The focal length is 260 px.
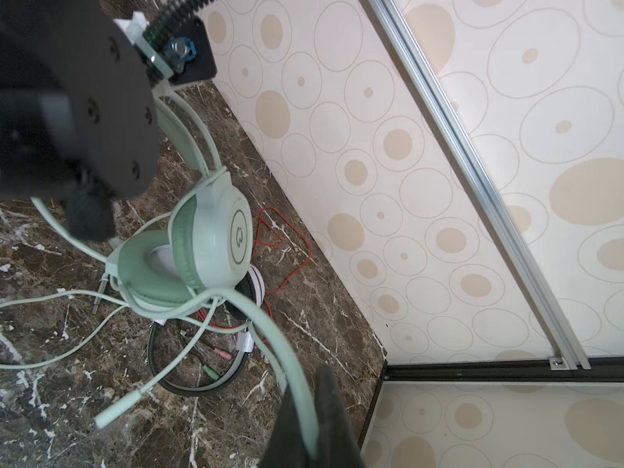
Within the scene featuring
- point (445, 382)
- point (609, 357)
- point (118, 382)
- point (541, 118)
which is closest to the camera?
point (118, 382)

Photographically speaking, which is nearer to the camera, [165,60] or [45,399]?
[165,60]

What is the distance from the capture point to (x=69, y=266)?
37.4 cm

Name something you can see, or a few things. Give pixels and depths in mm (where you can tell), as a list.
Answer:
- pale green cable (268, 330)
- white-and-black headset (258, 284): 461 mm

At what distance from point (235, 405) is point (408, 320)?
474 millimetres

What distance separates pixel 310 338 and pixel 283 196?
0.35 metres

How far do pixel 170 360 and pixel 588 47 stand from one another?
73.7cm

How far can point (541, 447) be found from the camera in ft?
1.59

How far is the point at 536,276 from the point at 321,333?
45.0 centimetres

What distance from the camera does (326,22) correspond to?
0.50m

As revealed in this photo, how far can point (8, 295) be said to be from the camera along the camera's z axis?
327 mm

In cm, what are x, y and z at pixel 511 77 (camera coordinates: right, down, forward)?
(30.7, -22.7, 40.1)

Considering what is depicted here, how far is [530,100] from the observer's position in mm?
401

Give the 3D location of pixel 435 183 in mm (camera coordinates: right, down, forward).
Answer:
(249, -95, 531)

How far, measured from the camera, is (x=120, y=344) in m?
0.39

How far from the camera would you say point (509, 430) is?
53.3 cm

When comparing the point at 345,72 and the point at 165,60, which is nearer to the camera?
the point at 165,60

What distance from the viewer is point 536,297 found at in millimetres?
493
